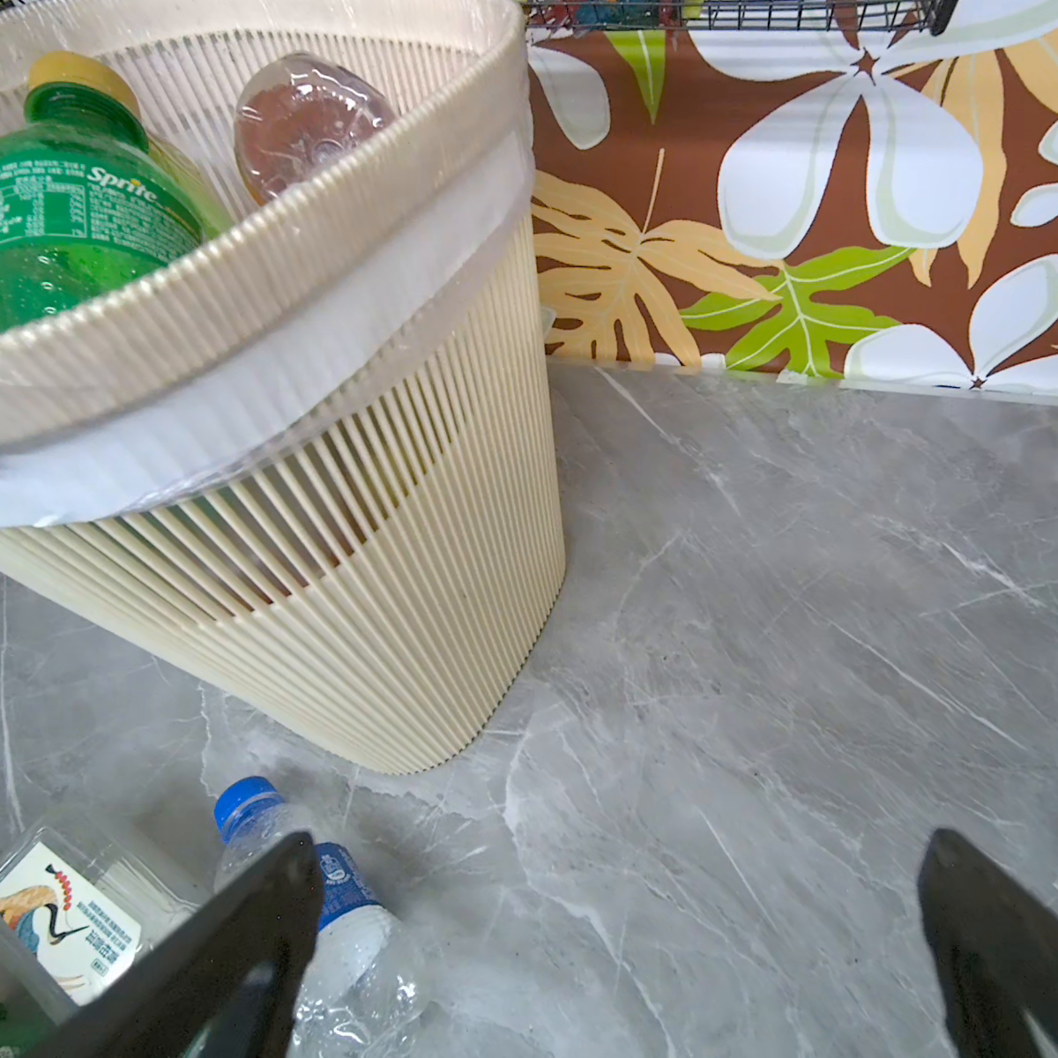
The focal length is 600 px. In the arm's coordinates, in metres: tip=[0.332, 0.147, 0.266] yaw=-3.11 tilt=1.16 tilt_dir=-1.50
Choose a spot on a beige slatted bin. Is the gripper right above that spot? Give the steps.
Beige slatted bin: pixel (347, 585)
Going straight down, the gripper lands at: (651, 988)
Gap right in the image ≈ -0.098 m
Gap up in the image ≈ 0.099 m
Image right, in the arm's axes = (cos(yaw), sin(yaw)) = (cos(-3.11), sin(-3.11)) = (-1.000, -0.032)
Image up, in the arm's axes = (-sin(yaw), cos(yaw)) = (0.032, -1.000)
Move = gap right · image right + gap up · image up = -0.098 · (-1.000, -0.032) + 0.099 · (0.032, -1.000) = (0.101, -0.096) m
New position = tip + move = (0.332, 0.147) + (0.101, -0.096) = (0.433, 0.051) m
Distance to move = √(0.101² + (-0.096)²) = 0.139 m
Lined up (within 0.02 m)? 0.139 ≥ 0.02, so no
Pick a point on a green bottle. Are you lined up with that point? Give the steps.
Green bottle: pixel (78, 214)
Going straight down, the gripper lands at: (651, 988)
Gap right in the image ≈ -0.147 m
Gap up in the image ≈ 0.152 m
Image right, in the arm's axes = (cos(yaw), sin(yaw)) = (cos(-3.11), sin(-3.11)) = (-1.000, -0.032)
Image up, in the arm's axes = (-sin(yaw), cos(yaw)) = (0.032, -1.000)
Move = gap right · image right + gap up · image up = -0.147 · (-1.000, -0.032) + 0.152 · (0.032, -1.000) = (0.152, -0.147) m
New position = tip + move = (0.332, 0.147) + (0.152, -0.147) = (0.484, 0.000) m
Distance to move = √(0.152² + (-0.147)²) = 0.211 m
Lined up (within 0.02 m)? 0.211 ≥ 0.02, so no
